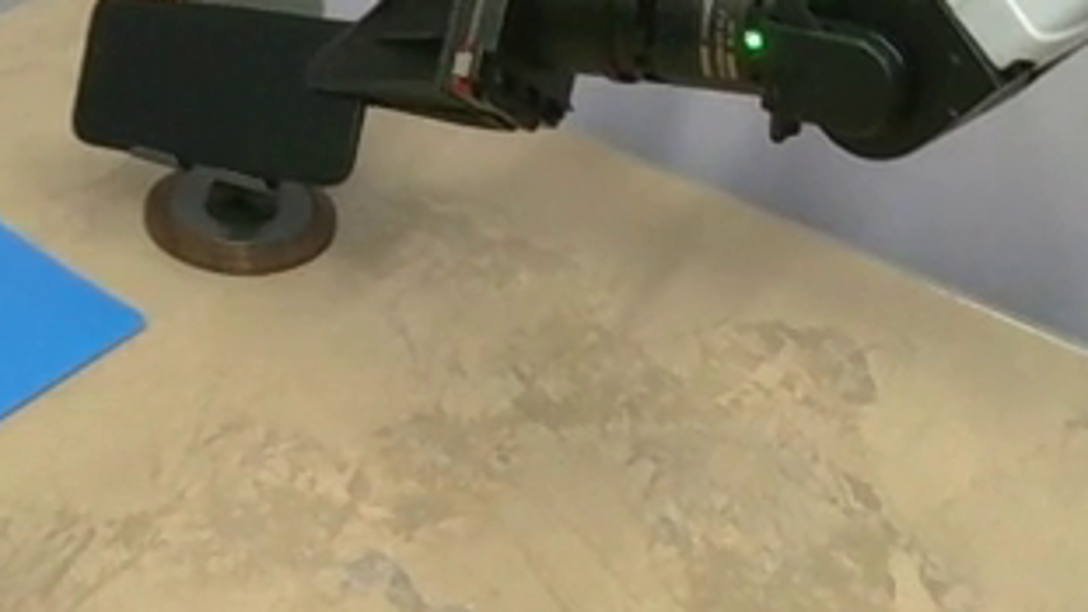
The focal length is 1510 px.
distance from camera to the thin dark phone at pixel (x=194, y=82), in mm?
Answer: 666 mm
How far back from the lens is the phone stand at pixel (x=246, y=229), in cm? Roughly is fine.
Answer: 72 cm
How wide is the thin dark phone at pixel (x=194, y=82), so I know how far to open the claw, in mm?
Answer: 70 mm
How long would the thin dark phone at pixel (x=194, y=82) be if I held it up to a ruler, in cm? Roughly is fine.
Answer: 13 cm
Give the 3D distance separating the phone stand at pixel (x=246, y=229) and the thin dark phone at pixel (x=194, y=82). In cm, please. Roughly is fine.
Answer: 8 cm
